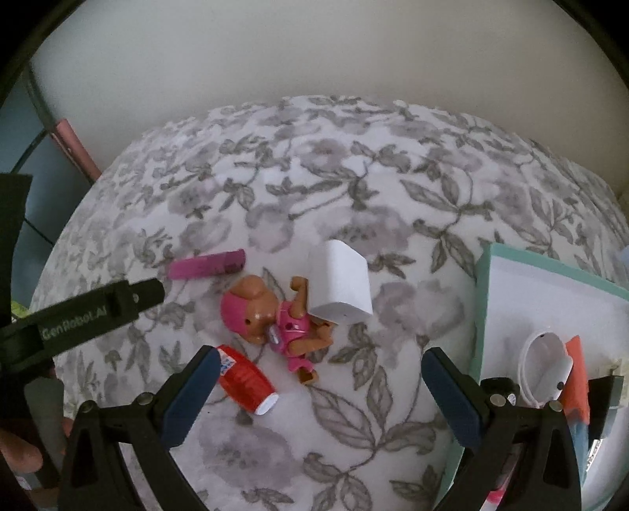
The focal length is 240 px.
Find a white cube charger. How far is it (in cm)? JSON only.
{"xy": [339, 293], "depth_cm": 13.1}
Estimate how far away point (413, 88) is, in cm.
29.7
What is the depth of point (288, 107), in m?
0.338
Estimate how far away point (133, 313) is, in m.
0.100
